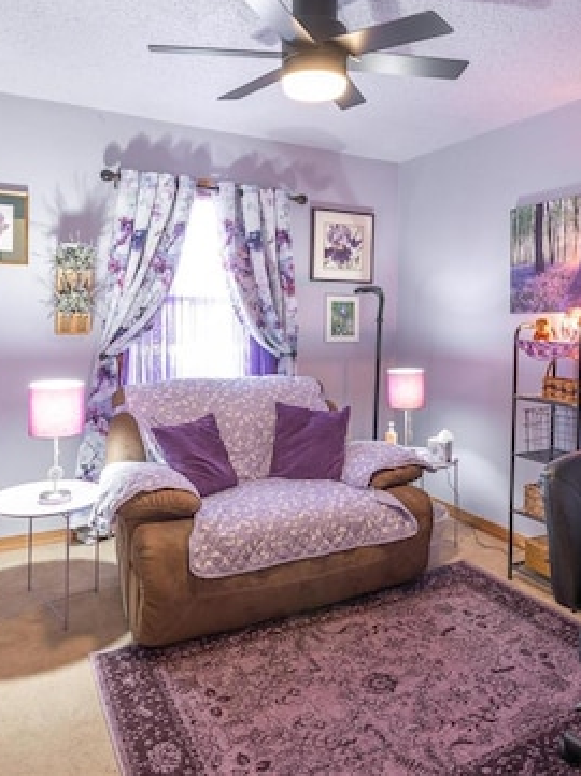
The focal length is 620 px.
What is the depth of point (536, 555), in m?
3.254
